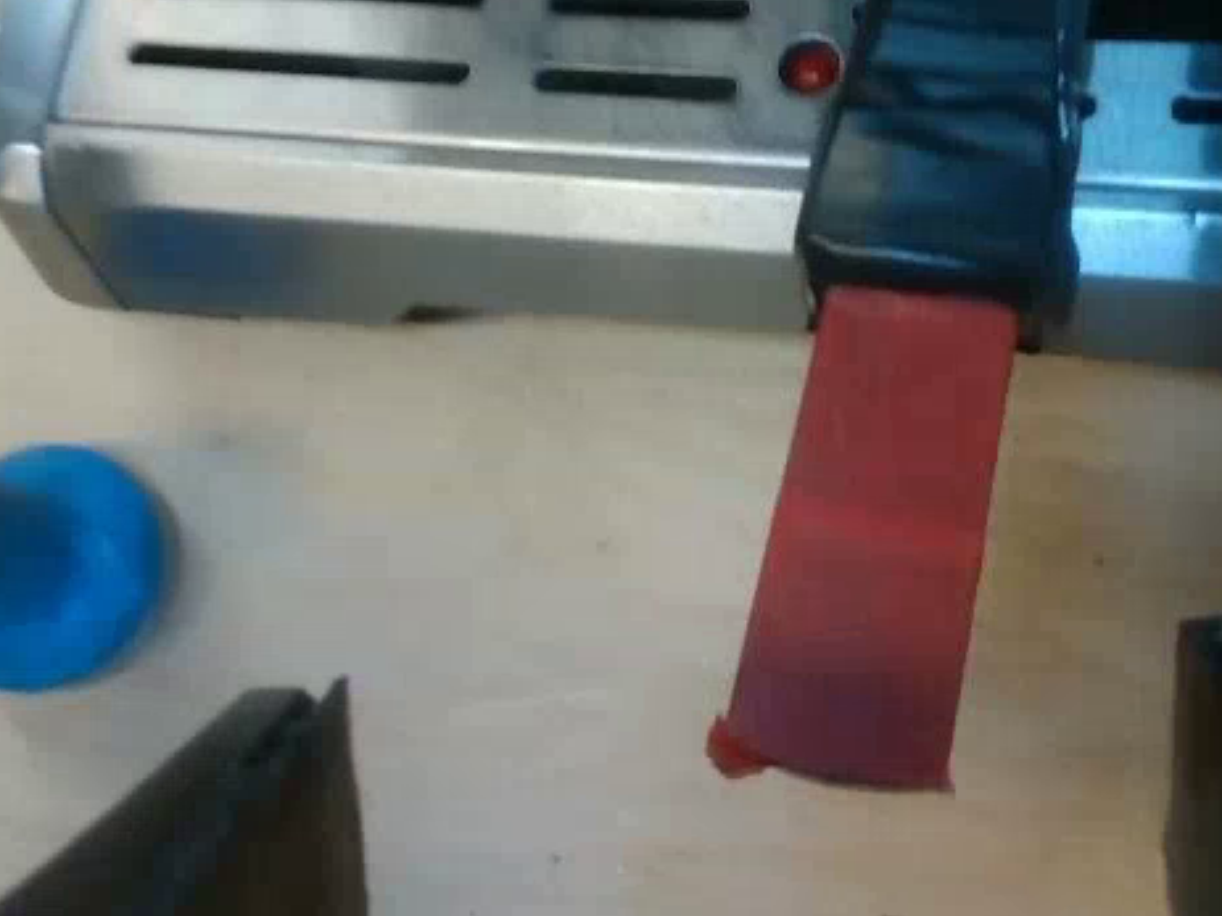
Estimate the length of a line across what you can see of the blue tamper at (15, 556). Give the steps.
Physical span ≈ 4.7 cm
Endpoints: (8, 690), (21, 453)
Span in pixels = √((21 - 8)² + (690 - 453)²) = 237 px
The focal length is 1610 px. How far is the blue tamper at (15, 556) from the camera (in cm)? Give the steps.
Distance from the camera = focal length · physical span / span in pixels = 1610 · 4.7 / 237 = 31.9 cm
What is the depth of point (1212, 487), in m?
0.304
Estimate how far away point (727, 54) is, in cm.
28.4
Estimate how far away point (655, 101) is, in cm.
28.3
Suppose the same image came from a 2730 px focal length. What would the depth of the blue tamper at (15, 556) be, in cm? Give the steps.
Distance from the camera = focal length · physical span / span in pixels = 2730 · 4.7 / 237 = 54.1 cm
